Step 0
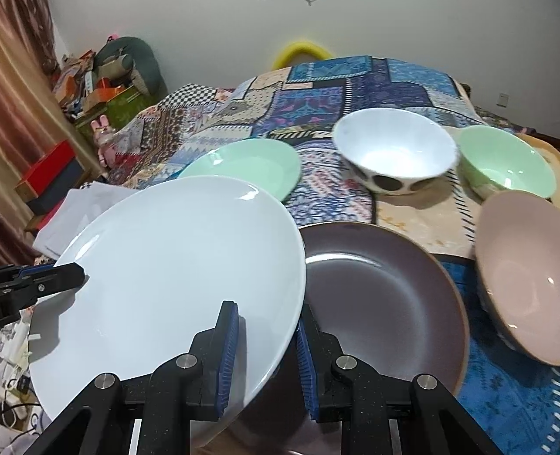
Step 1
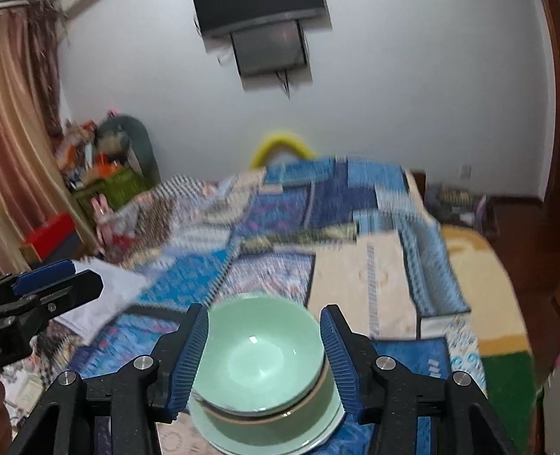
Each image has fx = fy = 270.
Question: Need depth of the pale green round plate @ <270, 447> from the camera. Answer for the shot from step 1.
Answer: 206 millimetres

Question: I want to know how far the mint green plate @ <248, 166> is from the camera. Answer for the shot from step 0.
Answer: 372 millimetres

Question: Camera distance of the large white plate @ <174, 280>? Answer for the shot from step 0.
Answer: 157 millimetres

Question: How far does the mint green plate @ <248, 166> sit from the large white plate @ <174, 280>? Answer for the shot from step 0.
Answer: 247 millimetres

